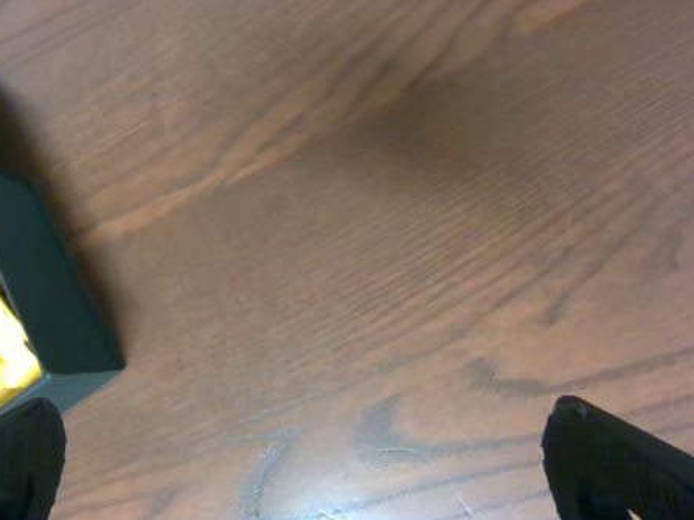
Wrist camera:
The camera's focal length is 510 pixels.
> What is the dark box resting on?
A brown wooden surface.
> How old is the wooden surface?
The photo can't show how old it is.
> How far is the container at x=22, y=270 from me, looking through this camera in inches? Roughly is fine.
12
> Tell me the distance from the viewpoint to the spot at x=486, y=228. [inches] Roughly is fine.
13
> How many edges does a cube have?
A cube has 12 edges.
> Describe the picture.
A brown wood-grain surface seen from close up, with a dark box holding something shiny and yellow at the left edge and black gripper fingers in the bottom corners.
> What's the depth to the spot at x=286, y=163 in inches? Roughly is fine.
14
